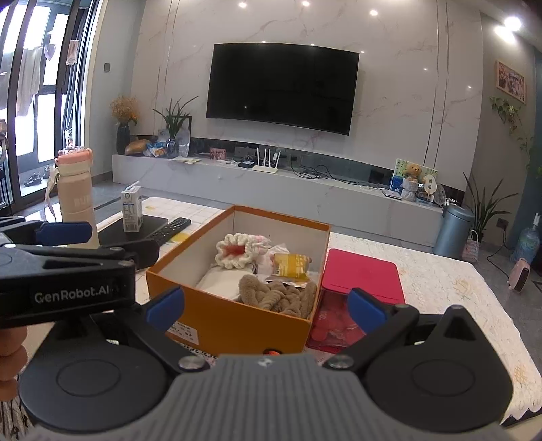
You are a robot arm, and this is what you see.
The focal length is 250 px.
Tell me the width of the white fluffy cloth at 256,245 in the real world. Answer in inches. I'd estimate 3.1 in.
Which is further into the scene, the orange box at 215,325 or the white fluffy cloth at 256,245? The white fluffy cloth, it's more distant.
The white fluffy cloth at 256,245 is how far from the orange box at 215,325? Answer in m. About 0.166 m.
